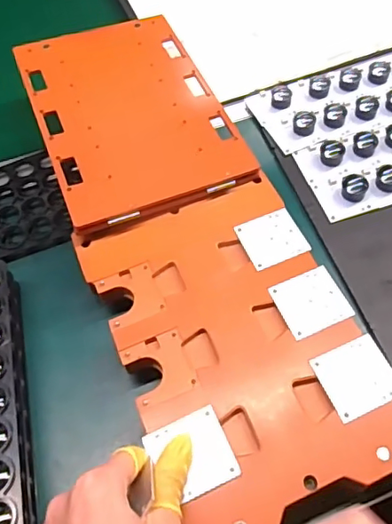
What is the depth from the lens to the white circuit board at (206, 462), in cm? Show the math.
Edges: (174, 421), (208, 492)
True span parallel to the image plane ≈ 4.8 cm
Span in the image = √((208 - 174)² + (492 - 421)²) = 79 px
Focal length ≈ 530 px
Depth = focal length · true span / span in the image = 530 · 4.8 / 79 = 32.2 cm
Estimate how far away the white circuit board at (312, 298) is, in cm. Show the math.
Edges: (281, 316), (340, 289)
True span parallel to the image plane ≈ 4.6 cm
Span in the image = √((340 - 281)² + (316 - 289)²) = 65 px
Depth = focal length · true span / span in the image = 530 · 4.6 / 65 = 37.5 cm
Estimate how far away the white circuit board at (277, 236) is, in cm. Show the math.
Edges: (245, 252), (299, 229)
True span parallel to the image plane ≈ 4.6 cm
Span in the image = √((299 - 245)² + (252 - 229)²) = 59 px
Depth = focal length · true span / span in the image = 530 · 4.6 / 59 = 41.3 cm
